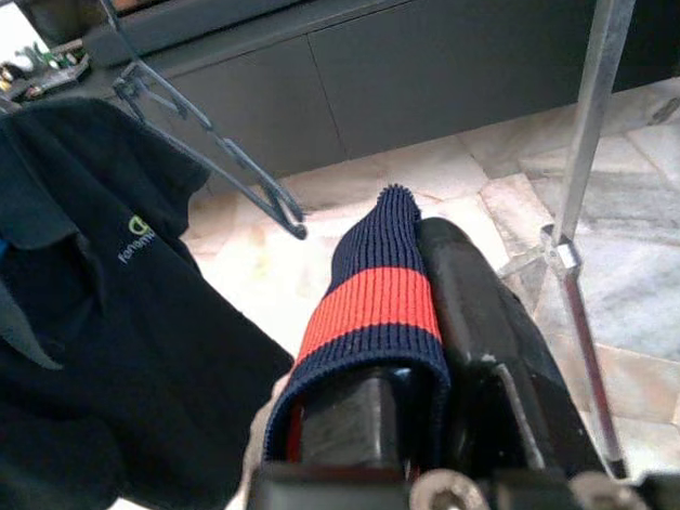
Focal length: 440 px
<question>The point at (405, 263) — depth in cm? Answer in JSON.</question>
<answer>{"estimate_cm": 6.9}</answer>
<question>Quick one: depth of the point at (653, 377) in cm? Answer in JSON.</question>
<answer>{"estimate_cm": 82.6}</answer>
<question>How far does the point at (619, 226) lie from the point of view of this shot in cm? Answer in JSON.</question>
<answer>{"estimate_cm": 110.5}</answer>
